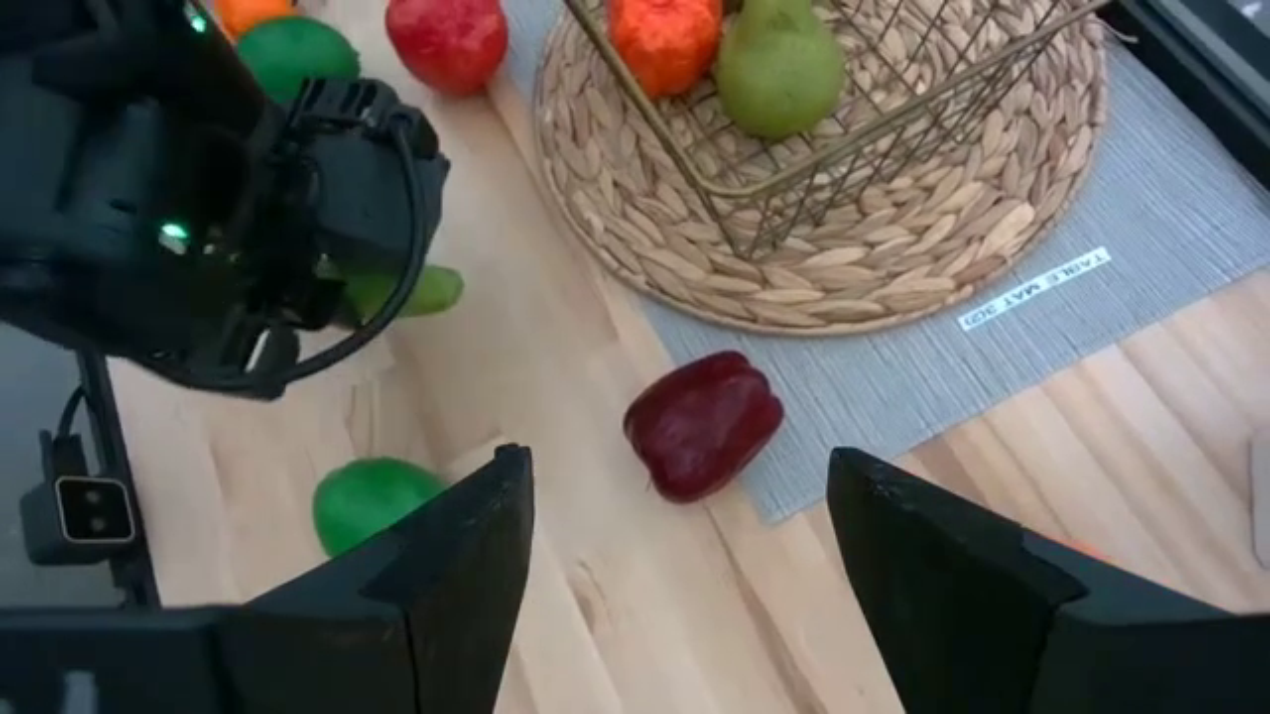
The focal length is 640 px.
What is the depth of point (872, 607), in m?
0.092
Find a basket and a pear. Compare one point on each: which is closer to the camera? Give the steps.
Basket: at (941, 52), depth ≈ 42.6 cm
Pear: at (782, 60), depth ≈ 36.5 cm
Depths: 36.5 < 42.6
Closer to the camera: pear
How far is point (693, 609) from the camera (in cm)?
36.0
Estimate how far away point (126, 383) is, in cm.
45.3
